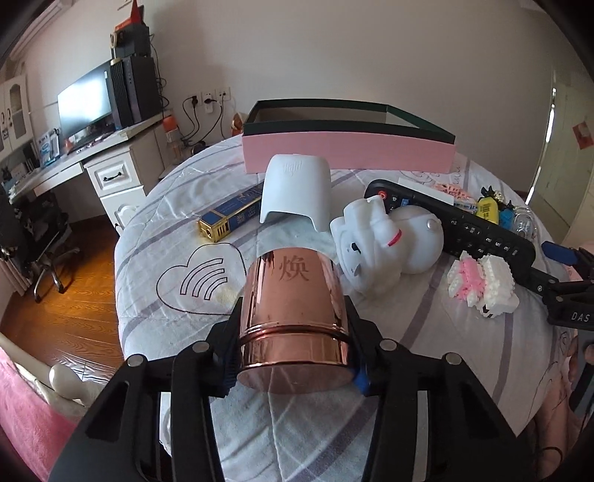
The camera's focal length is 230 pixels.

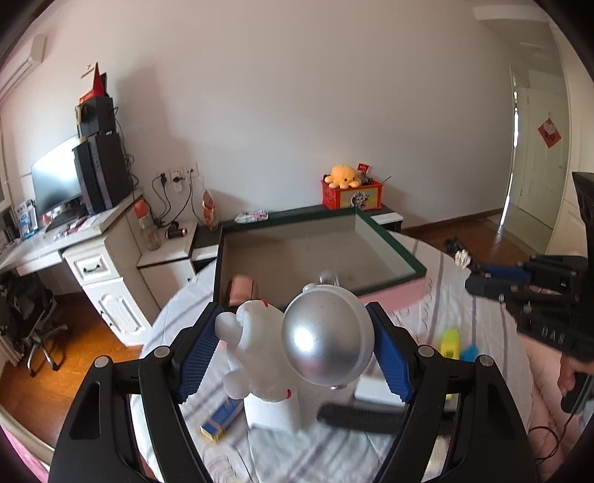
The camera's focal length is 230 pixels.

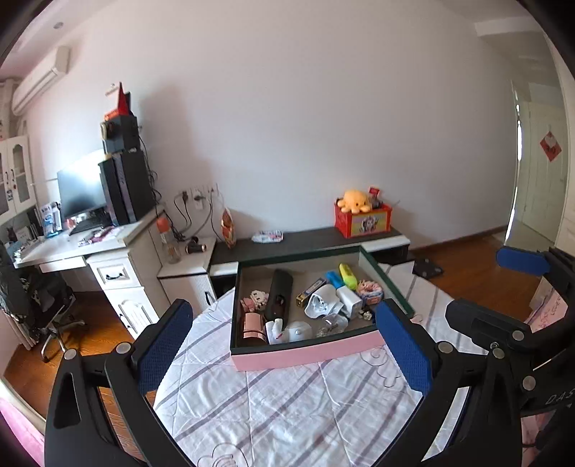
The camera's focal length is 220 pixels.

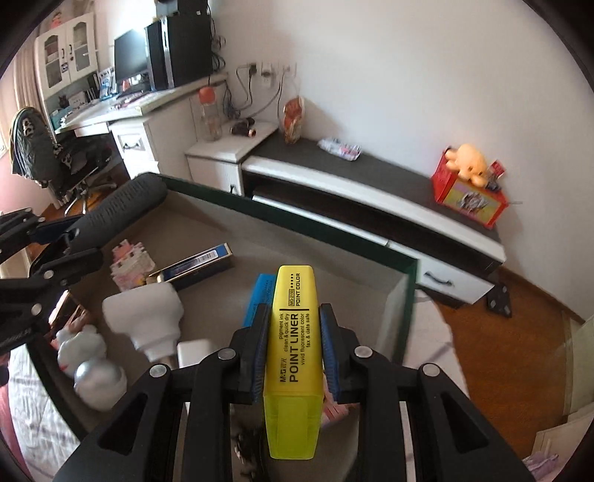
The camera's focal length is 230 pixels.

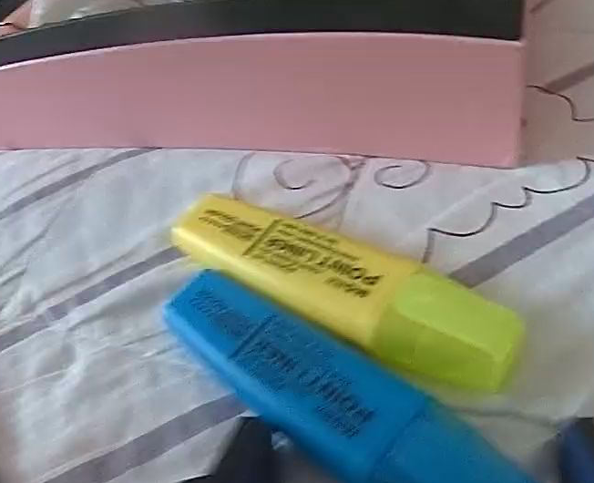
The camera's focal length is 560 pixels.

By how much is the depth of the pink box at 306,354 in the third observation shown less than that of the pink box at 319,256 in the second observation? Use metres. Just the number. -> 0.134
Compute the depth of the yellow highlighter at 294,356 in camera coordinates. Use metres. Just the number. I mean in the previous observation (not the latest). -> 0.094
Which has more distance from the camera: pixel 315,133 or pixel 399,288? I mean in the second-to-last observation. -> pixel 315,133
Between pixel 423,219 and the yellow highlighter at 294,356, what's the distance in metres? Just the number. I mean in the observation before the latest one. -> 0.804
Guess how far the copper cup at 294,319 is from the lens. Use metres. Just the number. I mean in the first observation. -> 0.077
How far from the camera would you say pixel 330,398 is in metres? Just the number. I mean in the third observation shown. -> 0.233
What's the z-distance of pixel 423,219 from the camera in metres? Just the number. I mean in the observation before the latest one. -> 0.724
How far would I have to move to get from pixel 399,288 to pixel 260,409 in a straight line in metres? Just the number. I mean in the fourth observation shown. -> 0.139
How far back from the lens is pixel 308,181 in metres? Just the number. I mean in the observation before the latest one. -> 0.801
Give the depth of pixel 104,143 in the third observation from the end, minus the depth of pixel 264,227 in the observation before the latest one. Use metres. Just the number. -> 0.611
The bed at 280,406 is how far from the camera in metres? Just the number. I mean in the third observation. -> 0.231
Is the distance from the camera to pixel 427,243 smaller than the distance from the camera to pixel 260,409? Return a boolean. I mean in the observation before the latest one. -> False
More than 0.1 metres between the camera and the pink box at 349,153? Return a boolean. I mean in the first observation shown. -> True
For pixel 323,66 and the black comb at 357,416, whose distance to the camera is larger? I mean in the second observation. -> pixel 323,66
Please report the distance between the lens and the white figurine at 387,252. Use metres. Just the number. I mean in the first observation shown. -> 0.108
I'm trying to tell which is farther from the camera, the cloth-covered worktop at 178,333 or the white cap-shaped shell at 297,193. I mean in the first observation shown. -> white cap-shaped shell
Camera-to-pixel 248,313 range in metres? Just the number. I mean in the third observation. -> 0.344
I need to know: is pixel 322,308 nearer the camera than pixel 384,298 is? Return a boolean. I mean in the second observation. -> True
